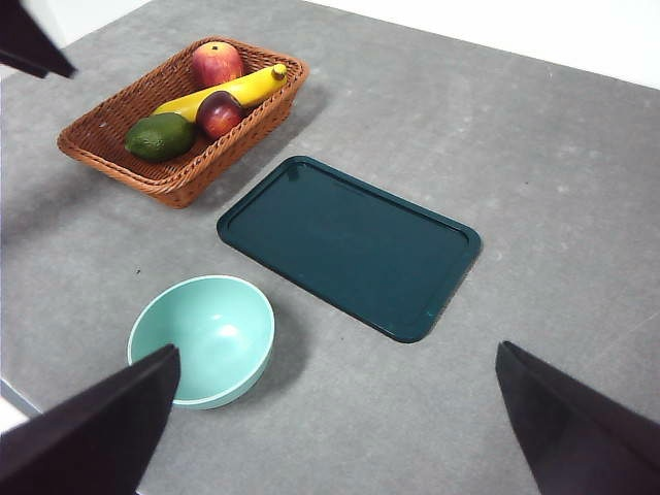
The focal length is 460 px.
Of the surface at 637,48 and the surface at 357,359, the one in front from the camera's view is the surface at 357,359.
The red apple seen at 216,61 lies at roughly 656 mm from the camera.
The surface at 251,314 sits 427 mm from the camera.
The depth of the avocado seen at 159,134 is 578 mm.
The vector from the red apple seen at 216,61 to the avocado seen at 159,134 has a length of 153 mm.
Of the surface at 132,212 and the surface at 559,479, the more distant from the viewpoint is the surface at 132,212.
The surface at 418,217 is at a depth of 534 mm.
